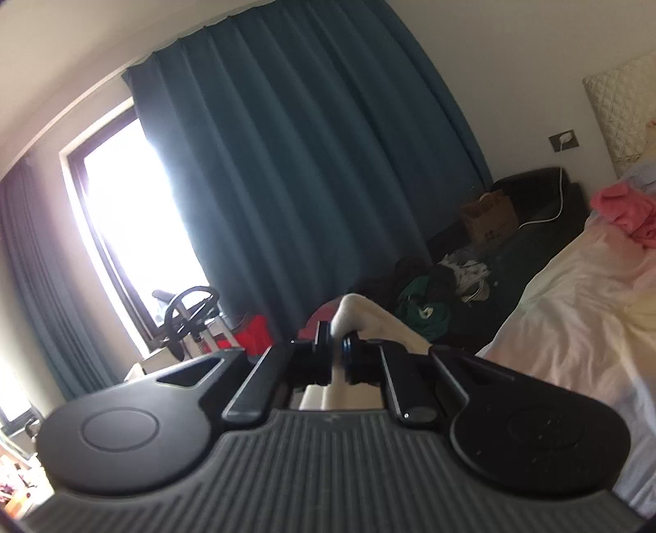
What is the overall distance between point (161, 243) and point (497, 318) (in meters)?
1.781

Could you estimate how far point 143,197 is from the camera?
5.143ft

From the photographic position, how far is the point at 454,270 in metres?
1.352

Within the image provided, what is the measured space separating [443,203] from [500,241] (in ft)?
1.338

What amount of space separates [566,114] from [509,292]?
3.087ft

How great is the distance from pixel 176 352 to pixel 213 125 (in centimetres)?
126.0

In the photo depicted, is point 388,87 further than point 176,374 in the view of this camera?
Yes

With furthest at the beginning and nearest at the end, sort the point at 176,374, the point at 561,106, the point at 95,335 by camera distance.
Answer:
the point at 95,335 → the point at 561,106 → the point at 176,374

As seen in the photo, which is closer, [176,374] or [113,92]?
[176,374]

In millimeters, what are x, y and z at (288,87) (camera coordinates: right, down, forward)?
(-257, -942, 1502)

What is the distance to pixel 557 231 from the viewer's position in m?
1.102

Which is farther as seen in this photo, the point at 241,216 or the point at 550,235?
the point at 241,216

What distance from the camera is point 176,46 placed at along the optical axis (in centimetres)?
138.8

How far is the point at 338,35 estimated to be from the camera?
154.4cm

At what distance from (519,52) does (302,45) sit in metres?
1.222

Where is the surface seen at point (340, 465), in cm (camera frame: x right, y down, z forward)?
(0.1, 3.6, 4.3)

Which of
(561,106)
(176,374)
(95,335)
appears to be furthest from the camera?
(95,335)

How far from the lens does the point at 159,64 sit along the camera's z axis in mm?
1378

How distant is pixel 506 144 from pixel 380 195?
0.858 metres

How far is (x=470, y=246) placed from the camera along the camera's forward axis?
5.115ft

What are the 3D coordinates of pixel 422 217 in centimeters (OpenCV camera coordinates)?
(48.6, -21.4, 161.6)

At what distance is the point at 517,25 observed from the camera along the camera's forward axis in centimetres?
96.9

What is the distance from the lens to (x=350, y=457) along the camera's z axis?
0.150 feet
